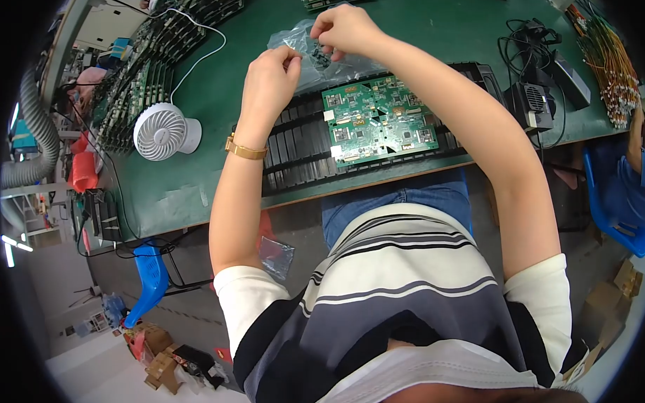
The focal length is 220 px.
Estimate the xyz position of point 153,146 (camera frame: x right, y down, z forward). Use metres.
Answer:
(-0.321, -0.101, 0.305)

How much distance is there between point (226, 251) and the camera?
0.27 meters

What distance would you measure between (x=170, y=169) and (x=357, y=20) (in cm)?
50.4

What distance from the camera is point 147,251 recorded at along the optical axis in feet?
3.24

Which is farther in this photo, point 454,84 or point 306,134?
point 306,134

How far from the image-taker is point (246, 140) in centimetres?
22.5

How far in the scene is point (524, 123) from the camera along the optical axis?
0.20 m

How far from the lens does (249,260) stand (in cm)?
29.0

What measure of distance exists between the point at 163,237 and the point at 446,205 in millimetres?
1311

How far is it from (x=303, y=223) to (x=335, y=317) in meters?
0.96

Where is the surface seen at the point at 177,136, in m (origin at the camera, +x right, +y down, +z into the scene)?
(-0.287, -0.125, 0.341)

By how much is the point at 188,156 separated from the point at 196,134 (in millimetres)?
65

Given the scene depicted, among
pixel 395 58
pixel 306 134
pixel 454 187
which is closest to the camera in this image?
pixel 395 58

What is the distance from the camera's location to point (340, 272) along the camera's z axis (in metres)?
0.28

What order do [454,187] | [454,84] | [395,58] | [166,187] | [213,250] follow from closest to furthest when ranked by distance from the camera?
[454,84]
[395,58]
[213,250]
[454,187]
[166,187]

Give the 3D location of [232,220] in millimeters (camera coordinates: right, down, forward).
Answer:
(-114, 25, 257)

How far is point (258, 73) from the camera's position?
207 mm

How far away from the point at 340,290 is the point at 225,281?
0.494 feet

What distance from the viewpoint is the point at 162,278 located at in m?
0.93

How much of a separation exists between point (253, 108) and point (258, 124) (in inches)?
0.75

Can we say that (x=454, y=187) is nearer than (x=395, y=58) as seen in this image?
No

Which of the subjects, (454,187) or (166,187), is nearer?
(454,187)

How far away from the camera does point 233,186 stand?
0.24 metres
